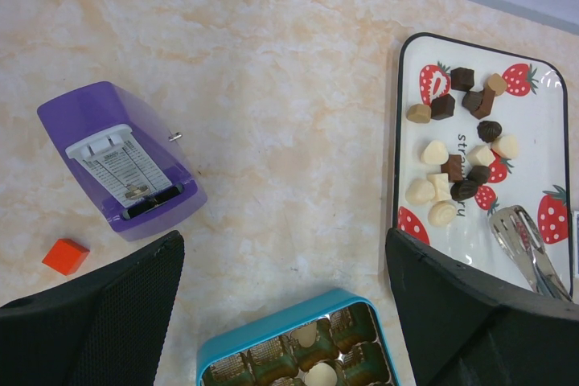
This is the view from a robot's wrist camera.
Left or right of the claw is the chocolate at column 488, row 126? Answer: right
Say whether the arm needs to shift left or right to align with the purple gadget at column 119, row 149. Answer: left
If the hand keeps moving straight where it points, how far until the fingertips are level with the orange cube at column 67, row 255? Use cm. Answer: 7.8
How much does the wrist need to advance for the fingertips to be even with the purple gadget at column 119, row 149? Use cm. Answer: 6.1
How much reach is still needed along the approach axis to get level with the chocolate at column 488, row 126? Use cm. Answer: 27.7
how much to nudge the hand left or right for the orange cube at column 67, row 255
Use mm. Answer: 200 left
